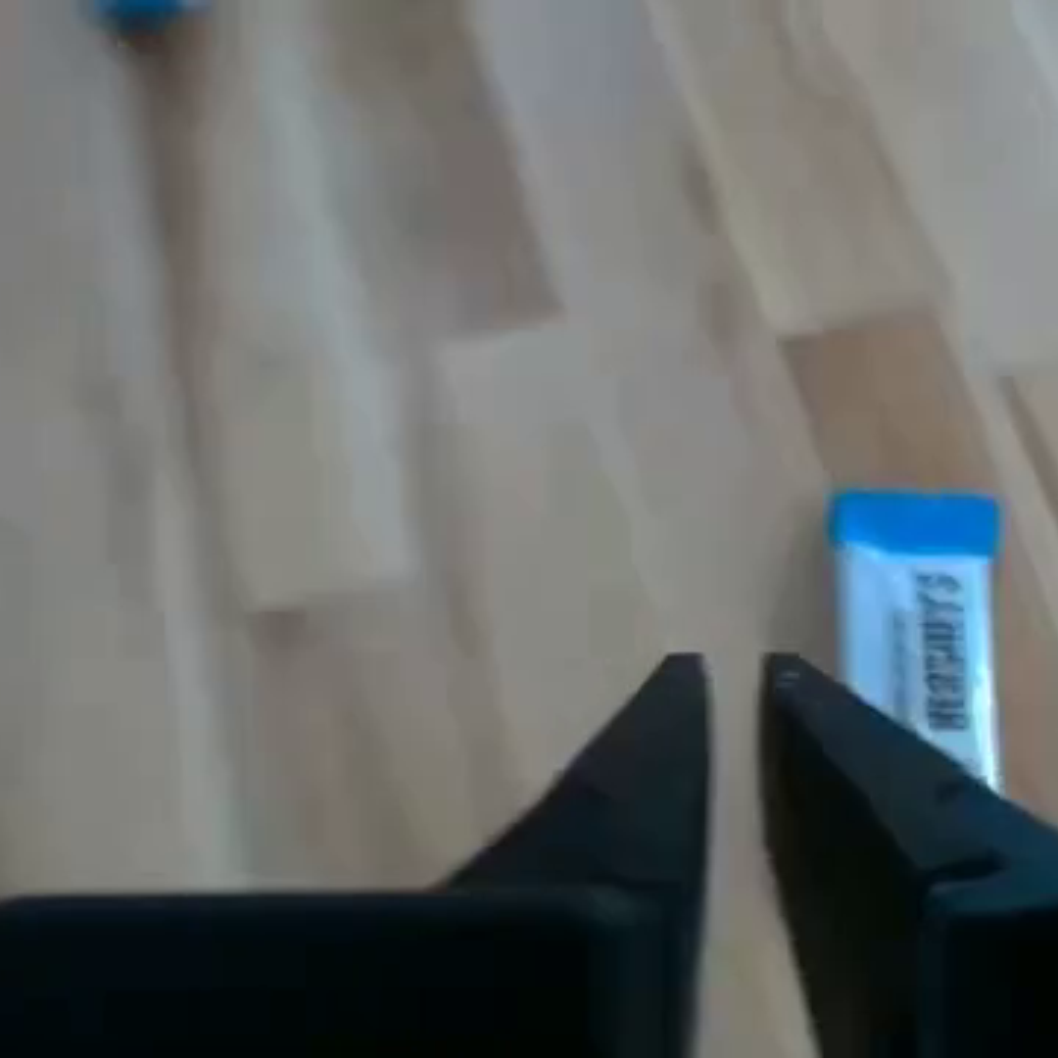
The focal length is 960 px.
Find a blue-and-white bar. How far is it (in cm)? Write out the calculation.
Pixel: (915, 636)
Endpoints: (839, 639), (994, 639)
Apparent size = 994 − 839 = 155 px
Physical size ≈ 3.0 cm
Depth = focal length × physical size / apparent size = 960 × 3.0 / 155 = 18.6 cm
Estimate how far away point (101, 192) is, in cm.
22.5
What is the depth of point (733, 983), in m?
0.174
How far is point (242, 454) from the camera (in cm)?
20.4
